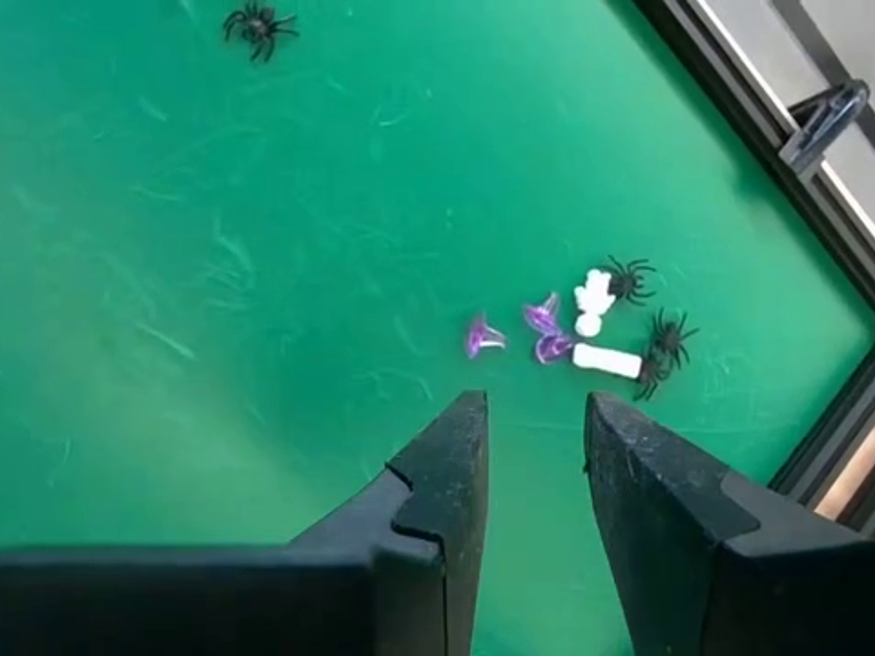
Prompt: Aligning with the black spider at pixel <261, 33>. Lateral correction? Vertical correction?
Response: Left by 4.8 inches, up by 3.4 inches.

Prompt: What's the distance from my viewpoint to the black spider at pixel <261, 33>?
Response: 11.0 inches.

